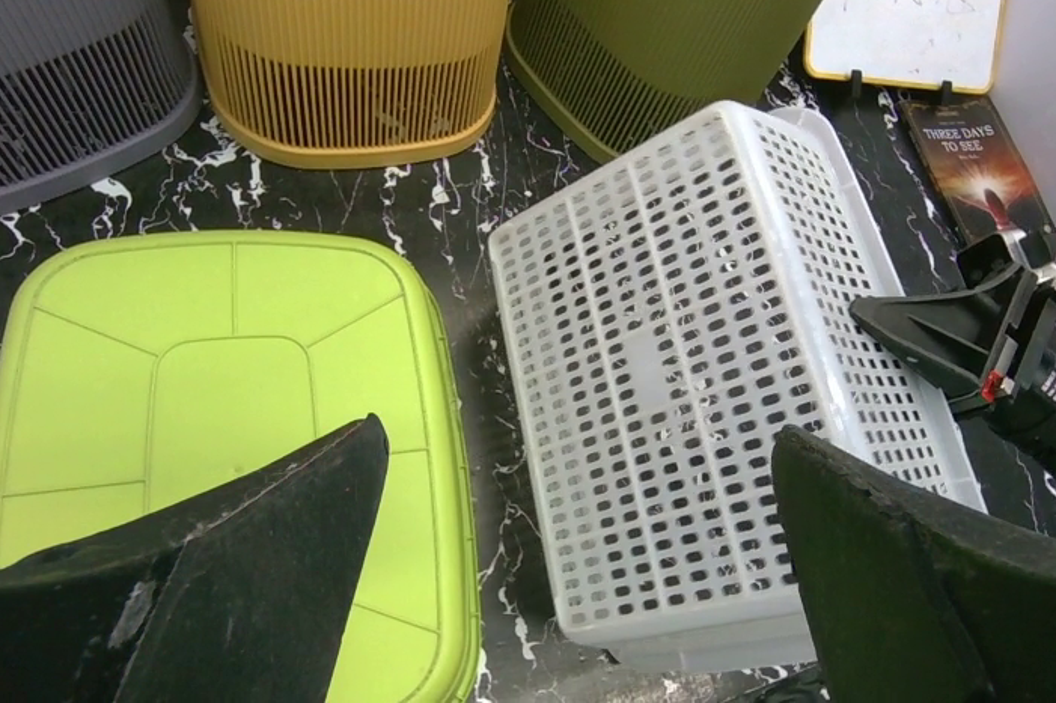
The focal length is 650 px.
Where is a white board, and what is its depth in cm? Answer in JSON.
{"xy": [909, 32], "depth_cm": 77.7}
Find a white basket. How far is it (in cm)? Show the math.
Position in the image: (683, 273)
Opposite edges: (531, 473), (871, 339)
Apparent size = √((871 − 531)² + (473 − 339)²) = 365 px
Real size ≈ 21.1 cm
Distance = focal length × real size ÷ apparent size = 650 × 21.1 ÷ 365 = 37.6 cm
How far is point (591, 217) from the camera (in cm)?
40.5
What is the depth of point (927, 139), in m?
0.795
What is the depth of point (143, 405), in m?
0.365
